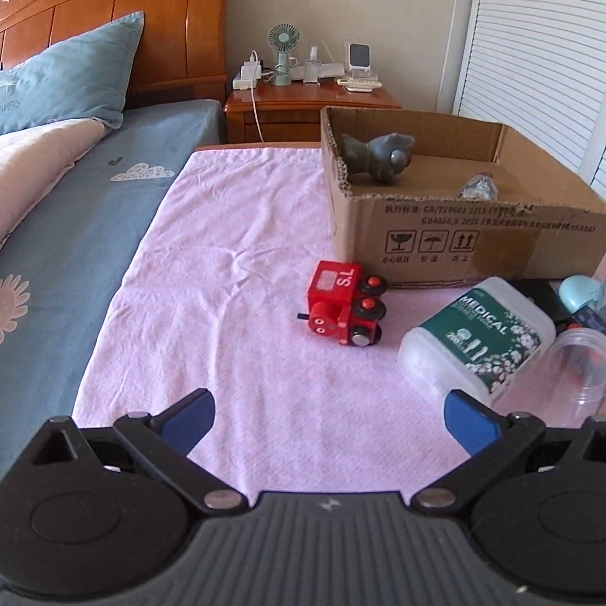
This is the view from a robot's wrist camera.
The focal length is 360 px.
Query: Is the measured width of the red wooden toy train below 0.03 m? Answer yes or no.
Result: No
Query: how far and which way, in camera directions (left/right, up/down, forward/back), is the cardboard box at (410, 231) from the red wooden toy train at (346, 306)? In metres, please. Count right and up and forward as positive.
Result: [0.043, 0.049, 0.010]
